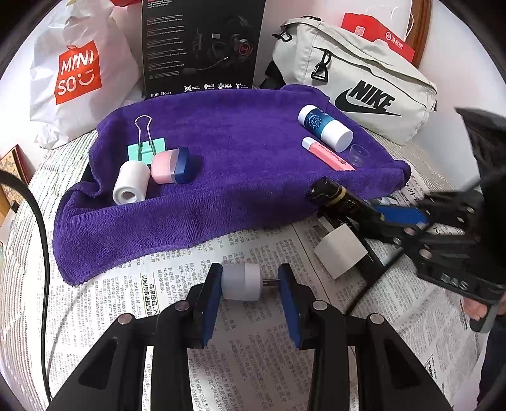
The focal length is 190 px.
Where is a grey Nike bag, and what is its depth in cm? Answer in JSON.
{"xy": [364, 85], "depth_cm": 24.1}
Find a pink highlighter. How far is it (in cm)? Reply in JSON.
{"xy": [327, 153], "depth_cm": 19.7}
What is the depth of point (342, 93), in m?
0.265
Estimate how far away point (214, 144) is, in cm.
20.1
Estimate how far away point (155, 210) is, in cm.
11.0
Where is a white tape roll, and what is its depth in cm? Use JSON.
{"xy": [131, 183], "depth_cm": 12.7}
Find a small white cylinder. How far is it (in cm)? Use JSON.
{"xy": [242, 281], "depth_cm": 10.3}
